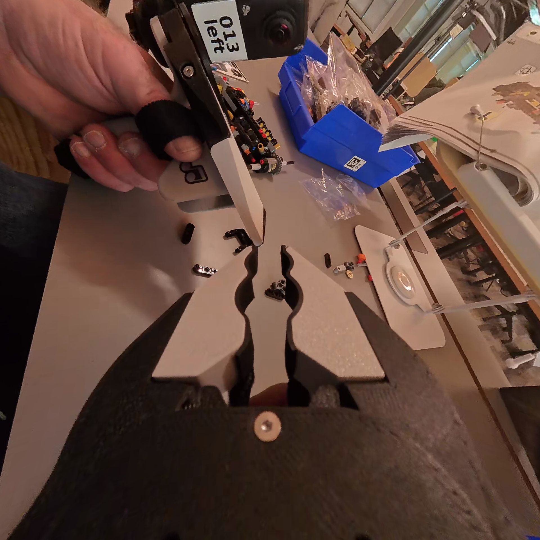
> camera to pixel column 123, row 287 distance pls
Report lengths in m.
0.169 m.
> Which sits closer to the camera, pixel column 391, row 137 or pixel column 501, row 306, in this frame?
Pixel column 391, row 137.
> Checking: how far is pixel column 98, row 149 from my camera right now? Report lengths in m.
0.154 m.
> Give me the range from the camera to pixel column 459, row 250. Report lengths in m.
1.765 m.
